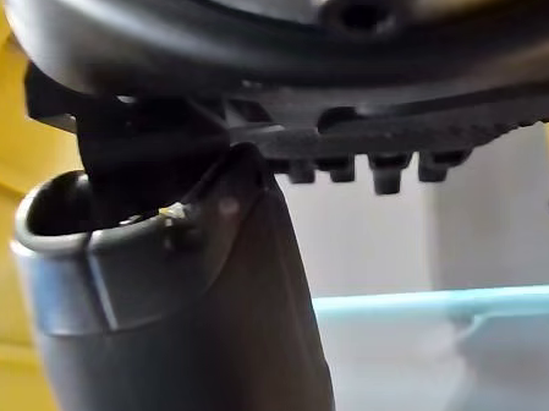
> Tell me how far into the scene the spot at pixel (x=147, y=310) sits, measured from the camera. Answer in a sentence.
The spot at pixel (x=147, y=310) is at a depth of 2.5 inches.
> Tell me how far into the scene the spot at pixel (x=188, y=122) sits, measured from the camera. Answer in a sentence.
The spot at pixel (x=188, y=122) is at a depth of 2.8 inches.
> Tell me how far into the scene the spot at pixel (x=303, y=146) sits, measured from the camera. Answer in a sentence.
The spot at pixel (x=303, y=146) is at a depth of 3.3 inches.
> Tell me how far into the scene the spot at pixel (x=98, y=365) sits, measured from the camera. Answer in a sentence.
The spot at pixel (x=98, y=365) is at a depth of 2.7 inches.
